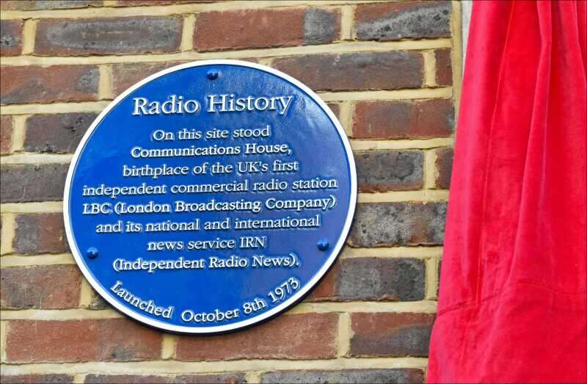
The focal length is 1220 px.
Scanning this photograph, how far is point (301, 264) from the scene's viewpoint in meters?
2.51

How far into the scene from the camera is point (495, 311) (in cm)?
217

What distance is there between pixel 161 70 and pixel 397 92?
0.53 m

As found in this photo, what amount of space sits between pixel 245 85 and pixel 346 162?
30 cm

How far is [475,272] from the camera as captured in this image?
2.24 meters

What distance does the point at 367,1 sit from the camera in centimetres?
273

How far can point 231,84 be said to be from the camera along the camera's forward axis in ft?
8.84

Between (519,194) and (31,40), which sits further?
(31,40)

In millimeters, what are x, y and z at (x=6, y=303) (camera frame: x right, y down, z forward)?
(-614, 239, 2617)

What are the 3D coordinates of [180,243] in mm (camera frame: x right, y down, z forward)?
(-239, 108, 2574)

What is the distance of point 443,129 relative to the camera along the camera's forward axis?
2.60 metres

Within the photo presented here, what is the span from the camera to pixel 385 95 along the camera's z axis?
264 cm

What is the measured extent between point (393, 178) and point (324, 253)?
0.22m

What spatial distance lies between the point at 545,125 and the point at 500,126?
0.30ft

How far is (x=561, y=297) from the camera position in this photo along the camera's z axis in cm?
215

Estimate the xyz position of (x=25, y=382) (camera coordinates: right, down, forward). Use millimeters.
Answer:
(-560, 398, 2551)

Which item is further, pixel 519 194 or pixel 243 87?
pixel 243 87

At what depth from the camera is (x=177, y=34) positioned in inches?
109

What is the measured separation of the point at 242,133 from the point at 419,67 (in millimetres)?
410

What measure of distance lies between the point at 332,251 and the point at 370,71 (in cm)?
42
